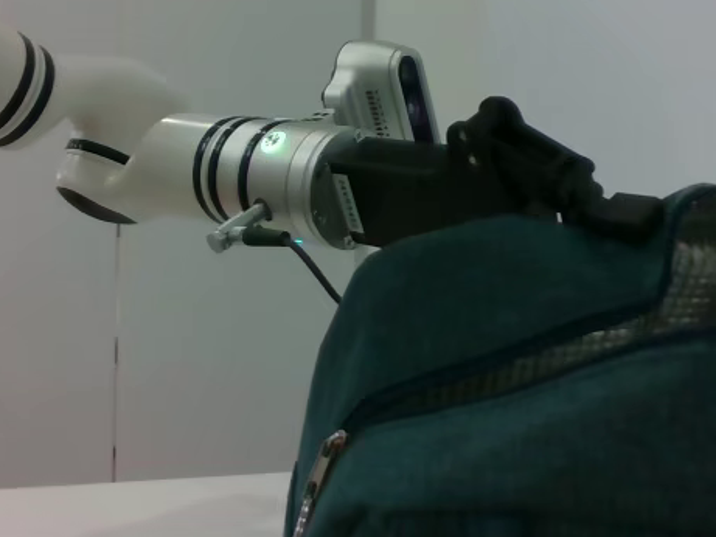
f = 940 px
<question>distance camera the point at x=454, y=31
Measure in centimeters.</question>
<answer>Roughly 99.9 cm from the viewpoint.</answer>
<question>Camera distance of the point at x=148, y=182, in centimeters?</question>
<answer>It's about 52.1 cm away.</answer>
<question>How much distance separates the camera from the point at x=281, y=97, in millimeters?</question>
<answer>Looks like 1187 mm.</answer>
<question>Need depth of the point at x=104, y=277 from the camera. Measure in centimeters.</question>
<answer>114.0 cm or so.</answer>
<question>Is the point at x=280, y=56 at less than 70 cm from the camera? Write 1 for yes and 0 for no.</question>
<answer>0</answer>
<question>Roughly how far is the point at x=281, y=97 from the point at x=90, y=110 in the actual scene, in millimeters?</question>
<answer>~678 mm</answer>
